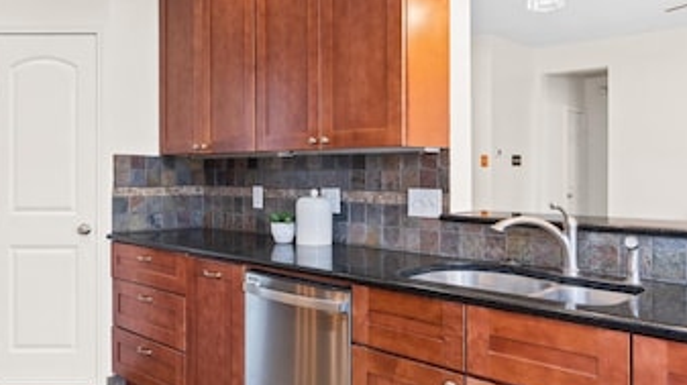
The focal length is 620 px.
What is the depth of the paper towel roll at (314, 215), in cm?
303.5
